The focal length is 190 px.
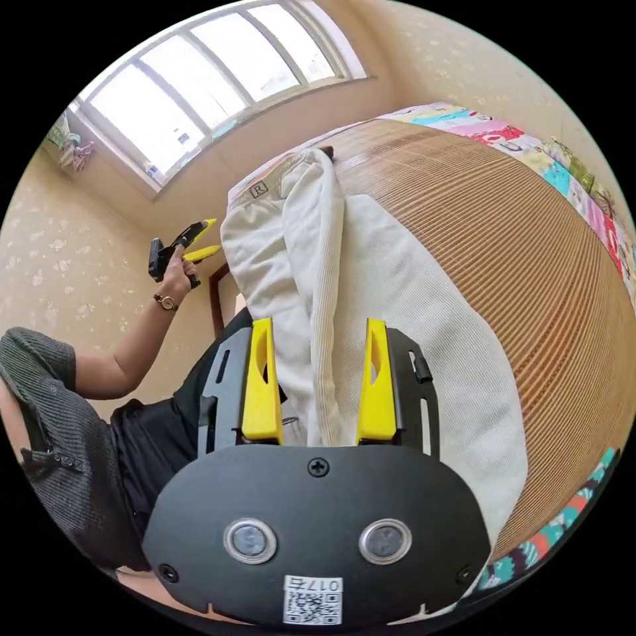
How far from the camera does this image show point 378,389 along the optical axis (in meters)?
0.074

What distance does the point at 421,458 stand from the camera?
4.4 centimetres

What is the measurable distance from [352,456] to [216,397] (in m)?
0.059

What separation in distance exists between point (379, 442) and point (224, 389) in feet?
0.221

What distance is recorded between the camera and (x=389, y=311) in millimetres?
191

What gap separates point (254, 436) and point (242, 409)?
0.012 meters

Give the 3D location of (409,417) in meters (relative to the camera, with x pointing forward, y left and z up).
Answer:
(0.063, -0.036, -0.036)

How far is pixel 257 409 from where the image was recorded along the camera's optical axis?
0.066 metres

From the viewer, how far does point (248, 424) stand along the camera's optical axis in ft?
0.200

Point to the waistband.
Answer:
[265, 189]

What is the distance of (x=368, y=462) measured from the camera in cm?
4.5

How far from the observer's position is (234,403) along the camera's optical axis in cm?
6.7

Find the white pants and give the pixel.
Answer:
(371, 279)

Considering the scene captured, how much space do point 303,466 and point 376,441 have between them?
0.030 m

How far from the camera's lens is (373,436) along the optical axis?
5.9 centimetres

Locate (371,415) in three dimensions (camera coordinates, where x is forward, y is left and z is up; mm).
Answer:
(65, -20, -35)
